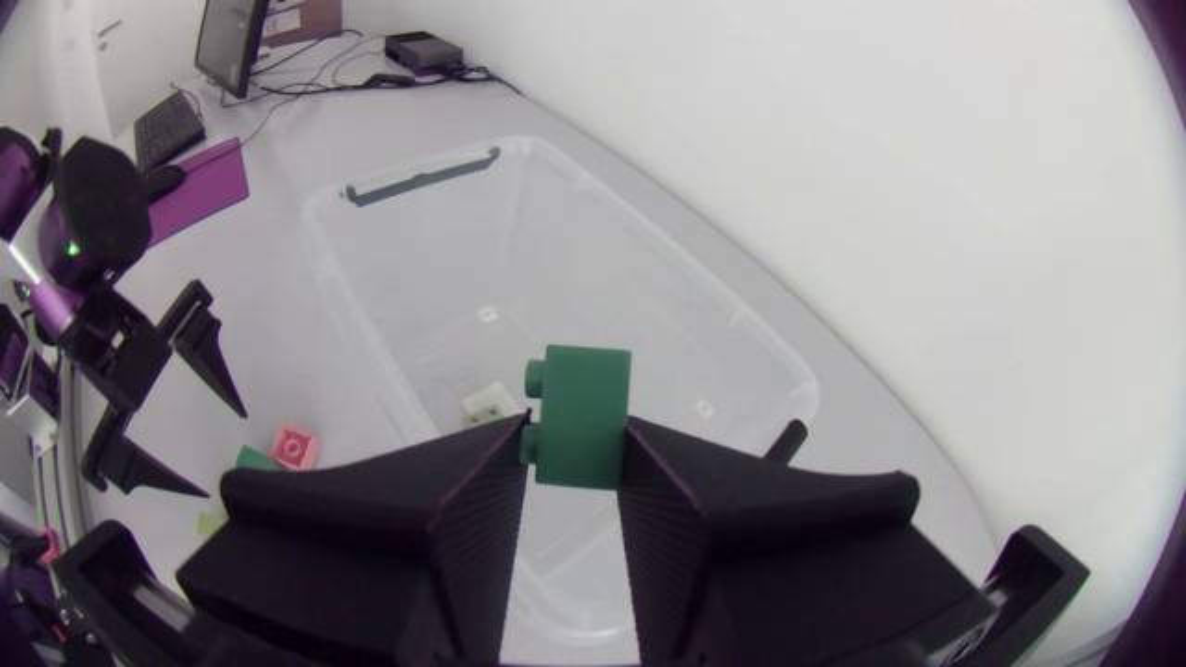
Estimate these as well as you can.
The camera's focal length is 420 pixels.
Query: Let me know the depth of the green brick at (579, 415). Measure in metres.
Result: 0.097
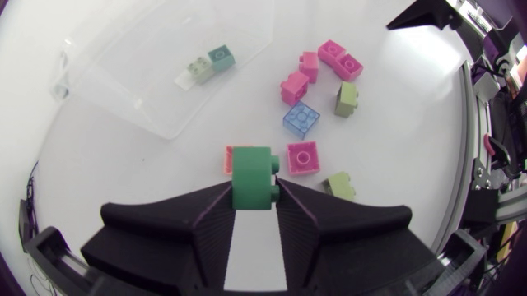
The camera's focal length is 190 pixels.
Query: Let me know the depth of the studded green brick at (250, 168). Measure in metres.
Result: 0.096
